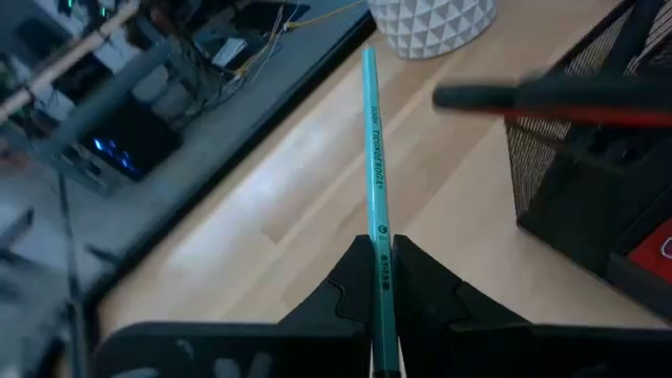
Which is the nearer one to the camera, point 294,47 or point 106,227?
point 106,227

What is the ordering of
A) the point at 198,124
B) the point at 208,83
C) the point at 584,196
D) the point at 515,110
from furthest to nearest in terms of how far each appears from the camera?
the point at 208,83 → the point at 198,124 → the point at 584,196 → the point at 515,110

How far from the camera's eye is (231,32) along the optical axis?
333.9 cm

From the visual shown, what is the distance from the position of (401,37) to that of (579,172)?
27.6 centimetres

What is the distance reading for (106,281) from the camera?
0.373 metres

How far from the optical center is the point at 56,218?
2437mm

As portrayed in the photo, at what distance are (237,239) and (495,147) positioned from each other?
243 mm

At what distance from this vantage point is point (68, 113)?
2.299m

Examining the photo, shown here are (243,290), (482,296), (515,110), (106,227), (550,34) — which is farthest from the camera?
(106,227)

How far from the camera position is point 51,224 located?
2.400 meters

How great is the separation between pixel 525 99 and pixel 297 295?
0.696ft

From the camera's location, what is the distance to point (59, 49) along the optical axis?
225.8cm

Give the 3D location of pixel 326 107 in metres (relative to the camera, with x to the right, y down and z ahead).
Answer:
(-0.016, -0.100, 0.403)

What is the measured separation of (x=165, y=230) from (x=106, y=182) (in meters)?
2.761

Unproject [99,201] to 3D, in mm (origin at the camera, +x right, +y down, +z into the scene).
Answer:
(-1732, 61, 2431)

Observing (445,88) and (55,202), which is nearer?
(445,88)

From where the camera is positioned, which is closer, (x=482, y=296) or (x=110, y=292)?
(x=482, y=296)

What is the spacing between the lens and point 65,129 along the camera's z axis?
7.510ft

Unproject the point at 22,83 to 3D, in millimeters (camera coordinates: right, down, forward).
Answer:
(-2056, -708, 2188)

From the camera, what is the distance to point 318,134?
0.376 meters

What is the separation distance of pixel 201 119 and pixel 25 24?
1151mm

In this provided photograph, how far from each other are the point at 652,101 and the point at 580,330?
8.1 centimetres

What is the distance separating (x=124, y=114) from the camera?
8.139ft
